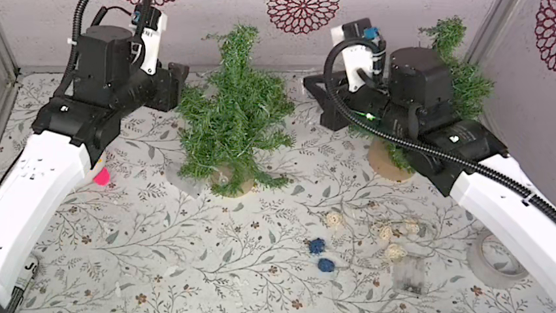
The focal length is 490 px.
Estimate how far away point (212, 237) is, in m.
0.952
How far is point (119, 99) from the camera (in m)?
0.628
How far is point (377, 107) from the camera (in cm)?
63.0
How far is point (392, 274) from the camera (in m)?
0.902
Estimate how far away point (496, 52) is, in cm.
120.1
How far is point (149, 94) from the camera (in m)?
0.689
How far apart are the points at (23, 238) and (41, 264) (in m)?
0.494
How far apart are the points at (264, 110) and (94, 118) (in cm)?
35.6
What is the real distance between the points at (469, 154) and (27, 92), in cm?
100.5
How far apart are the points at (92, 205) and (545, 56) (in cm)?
99.1
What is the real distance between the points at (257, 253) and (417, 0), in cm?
69.1
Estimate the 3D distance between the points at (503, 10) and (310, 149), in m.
0.550
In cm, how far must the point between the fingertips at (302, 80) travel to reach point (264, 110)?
10.8
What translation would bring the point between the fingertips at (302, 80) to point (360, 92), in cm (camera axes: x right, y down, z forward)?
6.4, 2.1, -9.1
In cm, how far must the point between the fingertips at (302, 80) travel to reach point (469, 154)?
27.8
